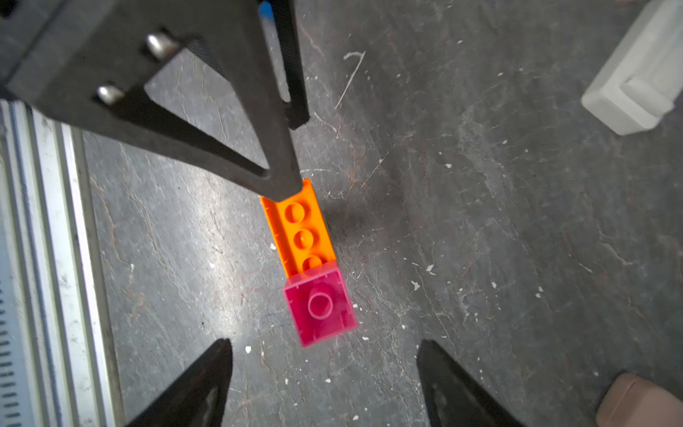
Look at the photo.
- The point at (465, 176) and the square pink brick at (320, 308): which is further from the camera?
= point at (465, 176)
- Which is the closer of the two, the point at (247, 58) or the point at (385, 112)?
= point at (247, 58)
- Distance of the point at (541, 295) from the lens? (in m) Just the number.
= 0.276
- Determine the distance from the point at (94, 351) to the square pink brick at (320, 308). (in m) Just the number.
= 0.314
